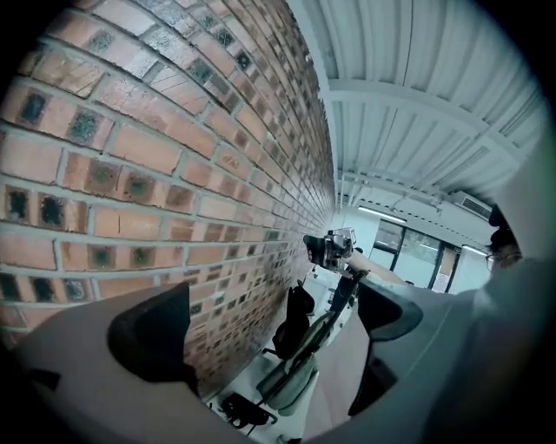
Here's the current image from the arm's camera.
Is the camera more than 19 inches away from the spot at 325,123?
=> yes
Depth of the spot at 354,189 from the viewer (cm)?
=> 245.1 centimetres
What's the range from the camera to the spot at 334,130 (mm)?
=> 1088 millimetres
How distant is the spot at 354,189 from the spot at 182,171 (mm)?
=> 2905 millimetres
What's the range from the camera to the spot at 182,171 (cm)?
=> 20.4 centimetres
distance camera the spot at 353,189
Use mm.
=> 2455 millimetres
